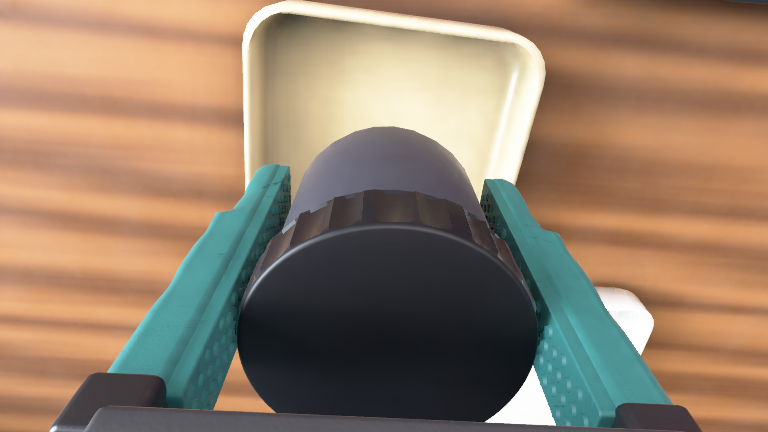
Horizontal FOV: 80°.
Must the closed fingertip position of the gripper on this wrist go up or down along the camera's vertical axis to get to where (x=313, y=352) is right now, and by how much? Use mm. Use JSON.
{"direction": "down", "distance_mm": 39}

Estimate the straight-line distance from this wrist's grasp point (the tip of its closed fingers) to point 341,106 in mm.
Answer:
97

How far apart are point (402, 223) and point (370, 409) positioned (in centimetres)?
5.2

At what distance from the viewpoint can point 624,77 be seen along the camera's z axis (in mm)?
246

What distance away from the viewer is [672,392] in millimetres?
361

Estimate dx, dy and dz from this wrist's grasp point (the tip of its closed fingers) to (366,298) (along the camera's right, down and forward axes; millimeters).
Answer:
(-5, 26, -72)

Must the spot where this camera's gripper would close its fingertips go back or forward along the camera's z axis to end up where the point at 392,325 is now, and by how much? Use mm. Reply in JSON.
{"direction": "back", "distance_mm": 69}

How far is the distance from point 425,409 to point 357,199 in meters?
0.055

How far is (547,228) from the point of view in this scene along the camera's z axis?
290 millimetres

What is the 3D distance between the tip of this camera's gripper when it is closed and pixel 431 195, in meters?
0.060

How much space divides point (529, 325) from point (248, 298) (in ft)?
0.199

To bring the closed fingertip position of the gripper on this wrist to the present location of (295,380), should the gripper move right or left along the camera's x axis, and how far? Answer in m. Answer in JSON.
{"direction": "left", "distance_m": 0.022}

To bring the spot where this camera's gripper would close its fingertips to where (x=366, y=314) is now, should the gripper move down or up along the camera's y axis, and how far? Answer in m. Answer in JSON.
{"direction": "down", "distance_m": 0.030}

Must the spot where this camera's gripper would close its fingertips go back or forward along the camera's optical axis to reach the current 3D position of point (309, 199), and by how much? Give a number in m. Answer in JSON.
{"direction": "back", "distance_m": 0.050}

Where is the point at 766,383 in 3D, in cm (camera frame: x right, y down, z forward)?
(29.9, 13.1, 35.7)

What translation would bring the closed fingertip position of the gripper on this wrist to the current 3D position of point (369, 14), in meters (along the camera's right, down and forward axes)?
(-0.007, -0.080, 0.032)

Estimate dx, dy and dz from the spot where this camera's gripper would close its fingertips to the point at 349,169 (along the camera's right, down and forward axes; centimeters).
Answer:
(-1.0, -0.4, -4.7)

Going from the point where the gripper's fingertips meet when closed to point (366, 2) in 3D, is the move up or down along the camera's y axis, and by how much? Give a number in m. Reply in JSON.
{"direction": "up", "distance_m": 0.098}

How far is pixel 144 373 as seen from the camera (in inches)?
3.02

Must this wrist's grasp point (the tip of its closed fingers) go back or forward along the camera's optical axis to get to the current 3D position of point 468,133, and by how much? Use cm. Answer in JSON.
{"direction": "forward", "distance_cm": 8.7}
